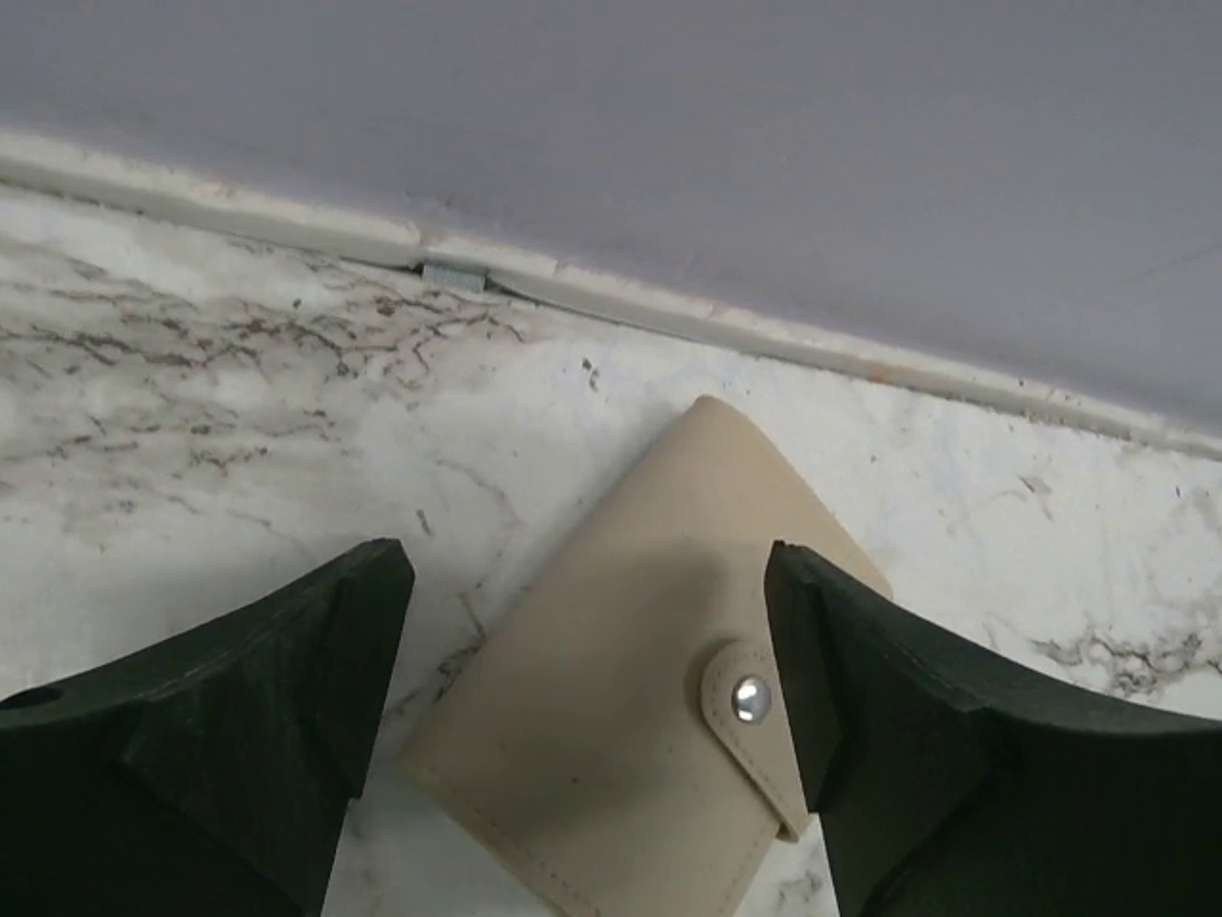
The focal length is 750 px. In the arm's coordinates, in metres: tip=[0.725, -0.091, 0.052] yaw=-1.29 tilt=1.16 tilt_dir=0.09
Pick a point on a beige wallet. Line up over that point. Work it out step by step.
Beige wallet: pixel (592, 749)
Spot straight below the gripper: (570, 566)
Offset right in the image ≈ 0.003 m
Offset up in the image ≈ -0.035 m
Image right, in the arm's axes = (cos(yaw), sin(yaw)) = (cos(-1.29), sin(-1.29)) = (0.277, -0.961)
Image up, in the arm's axes = (-sin(yaw), cos(yaw)) = (0.961, 0.277)
Move = offset right · image right + offset up · image up = 0.003 · (0.277, -0.961) + (-0.035) · (0.961, 0.277) = (-0.033, -0.013) m
New position = tip + move = (0.725, -0.091) + (-0.033, -0.013) = (0.692, -0.104) m
Distance to move = √((-0.033)² + (-0.013)²) = 0.035 m
Lined up to begin with (within 0.02 m)? 0.035 ≥ 0.02, so no
